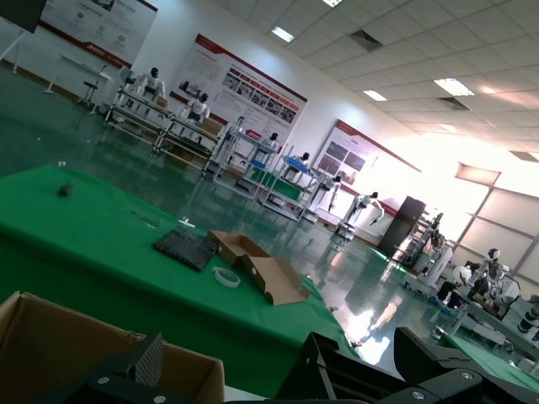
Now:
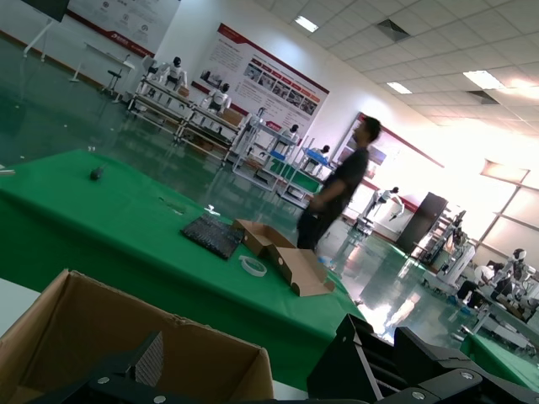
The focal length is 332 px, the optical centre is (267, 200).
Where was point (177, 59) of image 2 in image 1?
[154, 69]
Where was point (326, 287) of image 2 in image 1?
[301, 295]
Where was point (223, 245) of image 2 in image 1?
[196, 257]
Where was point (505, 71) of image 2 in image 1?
[473, 78]
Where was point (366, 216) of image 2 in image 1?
[348, 222]
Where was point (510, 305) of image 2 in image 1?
[486, 304]
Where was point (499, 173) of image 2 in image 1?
[473, 176]
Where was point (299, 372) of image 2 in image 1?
[271, 381]
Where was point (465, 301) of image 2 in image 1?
[445, 302]
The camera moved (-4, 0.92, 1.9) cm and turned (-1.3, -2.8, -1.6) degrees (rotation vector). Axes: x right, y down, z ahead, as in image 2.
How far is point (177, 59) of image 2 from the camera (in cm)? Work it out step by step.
Match in image 1: (154, 69)
Lens distortion: small
Corrected for the turn = (154, 69) rotated by (1.3, 2.8, 1.6) degrees = (175, 59)
Disparity in x = 175 - 177 = -2 px, too small to triangulate
Estimated depth ≈ 679.9 cm
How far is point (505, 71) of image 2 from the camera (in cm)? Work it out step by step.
Match in image 1: (473, 78)
Lens distortion: small
Corrected for the turn = (473, 78) rotated by (1.3, 2.8, 1.6) degrees = (502, 71)
Disparity in x = 502 - 505 = -3 px, too small to triangulate
Estimated depth ≈ 477.0 cm
